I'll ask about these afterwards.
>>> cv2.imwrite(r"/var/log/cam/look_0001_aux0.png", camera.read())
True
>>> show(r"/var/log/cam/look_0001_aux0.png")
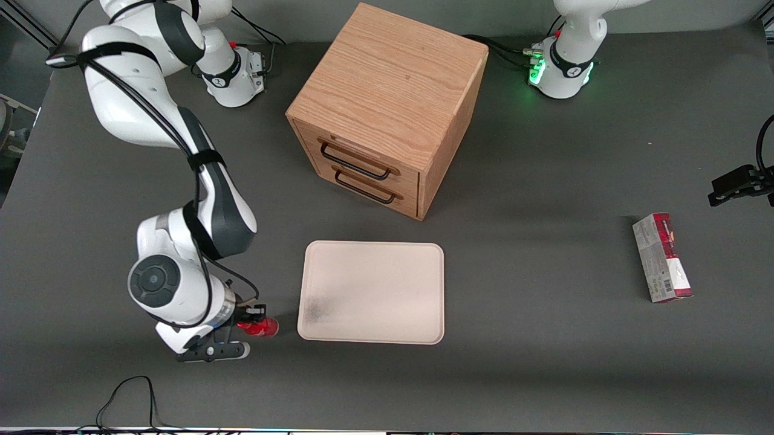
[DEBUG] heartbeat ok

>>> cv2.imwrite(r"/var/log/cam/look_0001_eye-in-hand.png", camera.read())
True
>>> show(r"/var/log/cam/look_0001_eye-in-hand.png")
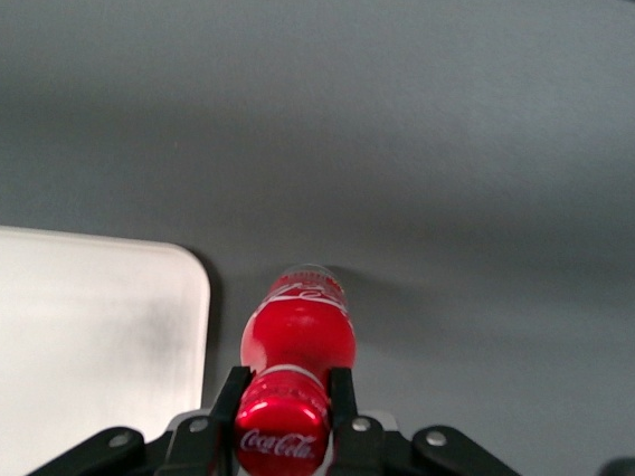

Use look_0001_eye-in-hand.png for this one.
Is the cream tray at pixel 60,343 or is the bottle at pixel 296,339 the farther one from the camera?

cream tray

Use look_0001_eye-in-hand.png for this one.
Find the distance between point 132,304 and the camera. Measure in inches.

12.9

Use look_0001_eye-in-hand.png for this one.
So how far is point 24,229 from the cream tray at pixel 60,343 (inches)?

3.6

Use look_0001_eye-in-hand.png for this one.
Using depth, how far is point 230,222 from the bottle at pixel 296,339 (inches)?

7.2

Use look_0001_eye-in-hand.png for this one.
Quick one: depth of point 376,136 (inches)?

12.8

